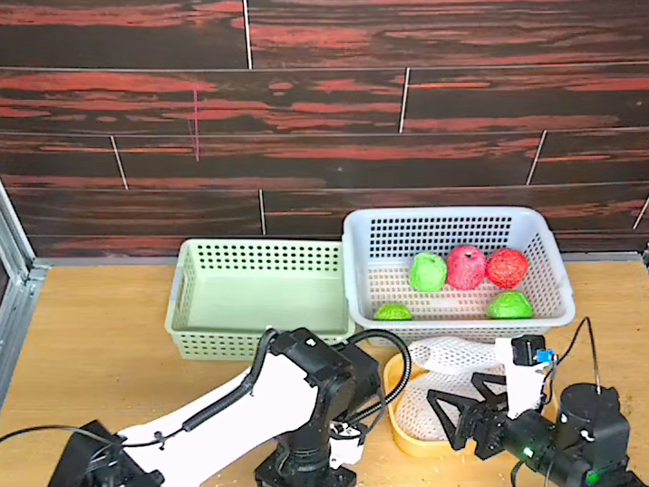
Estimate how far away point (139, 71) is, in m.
0.961
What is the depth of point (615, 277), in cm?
120.2
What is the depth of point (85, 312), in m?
1.175
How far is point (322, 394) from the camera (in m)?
0.616
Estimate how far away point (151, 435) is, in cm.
51.2
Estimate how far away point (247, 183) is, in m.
1.119
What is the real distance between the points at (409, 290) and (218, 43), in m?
0.510
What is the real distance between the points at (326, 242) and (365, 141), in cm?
18.7
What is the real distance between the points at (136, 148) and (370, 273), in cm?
45.1
